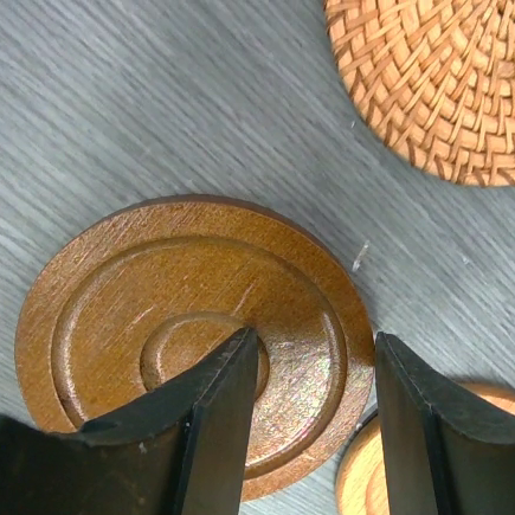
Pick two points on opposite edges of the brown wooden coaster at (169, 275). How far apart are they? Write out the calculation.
True size ≈ 10.6 cm
Edges: (38, 277), (367, 394)
Size in pixels = √((367 − 38)² + (394 − 277)²) = 349 px
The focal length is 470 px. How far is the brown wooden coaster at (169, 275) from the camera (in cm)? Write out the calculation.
Distance from the camera = focal length × true size ÷ size in pixels = 470 × 10.6 ÷ 349 = 14.3 cm
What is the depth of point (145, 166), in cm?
13.1
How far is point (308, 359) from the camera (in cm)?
15.0
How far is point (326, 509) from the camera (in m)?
0.188
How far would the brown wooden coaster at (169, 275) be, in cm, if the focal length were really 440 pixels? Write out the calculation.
Distance from the camera = focal length × true size ÷ size in pixels = 440 × 10.6 ÷ 349 = 13.4 cm
